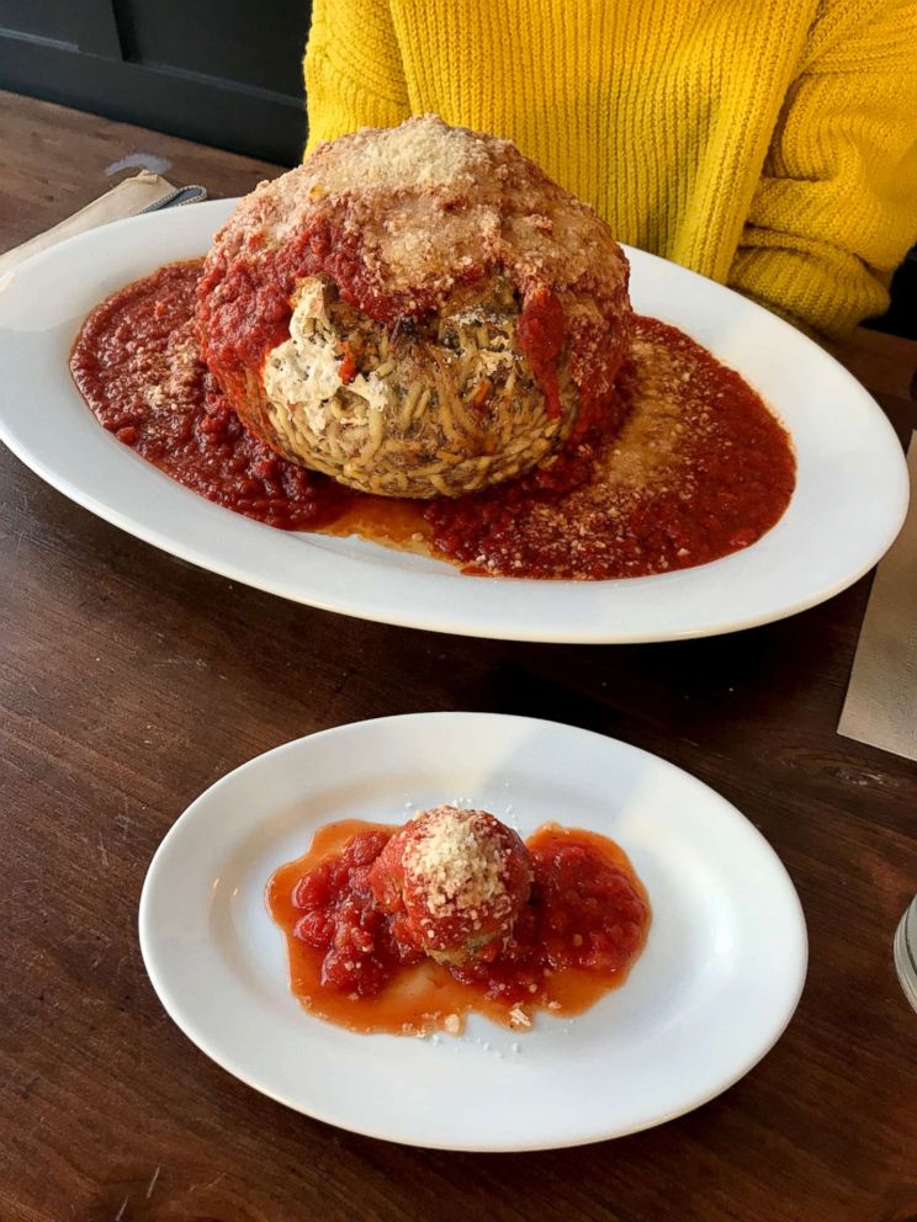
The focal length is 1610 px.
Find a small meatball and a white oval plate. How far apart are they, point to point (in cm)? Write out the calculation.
Small meatball: pixel (454, 882), depth ≈ 56.4 cm
White oval plate: pixel (480, 1073), depth ≈ 56.1 cm
Gap in the image plane ≈ 6.7 cm
Depth gap = 56.4 − 56.1 = 0.3 cm
Distance = √(gap in the image plane² + depth gap²) = √(6.7² + 0.3²) = 6.7 cm
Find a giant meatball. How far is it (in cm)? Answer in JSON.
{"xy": [415, 312], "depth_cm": 75.7}
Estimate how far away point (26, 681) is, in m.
0.72
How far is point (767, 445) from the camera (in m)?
0.88
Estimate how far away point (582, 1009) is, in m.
0.59
